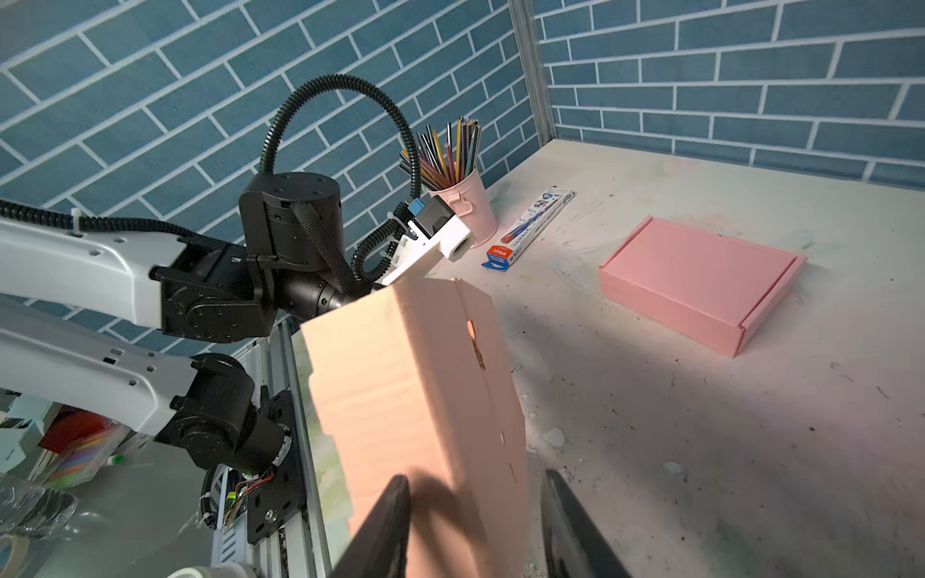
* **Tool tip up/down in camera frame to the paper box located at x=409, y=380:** Up
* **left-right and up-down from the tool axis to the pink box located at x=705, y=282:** 0.24 m right, 0.04 m down
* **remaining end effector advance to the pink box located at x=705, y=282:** 0.24 m
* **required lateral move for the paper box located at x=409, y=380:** Left
